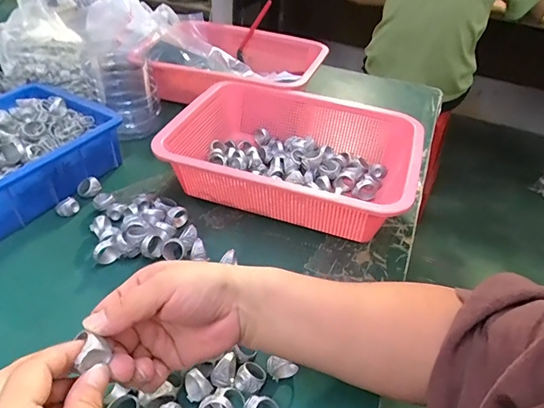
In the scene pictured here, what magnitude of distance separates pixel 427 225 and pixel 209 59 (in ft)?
4.16

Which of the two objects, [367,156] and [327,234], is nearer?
[327,234]

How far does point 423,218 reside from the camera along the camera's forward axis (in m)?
1.72

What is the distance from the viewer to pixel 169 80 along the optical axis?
0.65m

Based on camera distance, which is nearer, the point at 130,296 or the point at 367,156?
the point at 130,296

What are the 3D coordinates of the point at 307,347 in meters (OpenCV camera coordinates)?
(0.026, 0.106, 0.302)

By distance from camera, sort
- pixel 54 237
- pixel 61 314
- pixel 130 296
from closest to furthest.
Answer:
pixel 130 296 → pixel 61 314 → pixel 54 237

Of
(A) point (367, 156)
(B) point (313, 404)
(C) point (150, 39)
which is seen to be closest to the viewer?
(B) point (313, 404)

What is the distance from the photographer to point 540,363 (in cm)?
22.3

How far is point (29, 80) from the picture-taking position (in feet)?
1.91

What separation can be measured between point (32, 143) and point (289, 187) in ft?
1.05

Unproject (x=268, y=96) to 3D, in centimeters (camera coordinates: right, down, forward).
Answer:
(-0.4, -15.5, 59.1)

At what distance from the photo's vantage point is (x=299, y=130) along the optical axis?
60.0 centimetres

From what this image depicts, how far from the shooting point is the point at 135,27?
685mm

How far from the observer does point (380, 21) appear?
1.09 meters

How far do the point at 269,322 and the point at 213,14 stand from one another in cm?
66.2

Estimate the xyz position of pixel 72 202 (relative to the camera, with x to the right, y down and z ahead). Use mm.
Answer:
(-237, -2, 486)

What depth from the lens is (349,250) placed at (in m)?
0.47

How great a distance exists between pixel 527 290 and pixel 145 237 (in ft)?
1.14

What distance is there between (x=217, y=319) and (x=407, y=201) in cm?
23.6

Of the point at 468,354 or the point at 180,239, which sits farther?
the point at 180,239

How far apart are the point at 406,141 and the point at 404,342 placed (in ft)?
0.98

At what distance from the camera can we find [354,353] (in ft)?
1.01
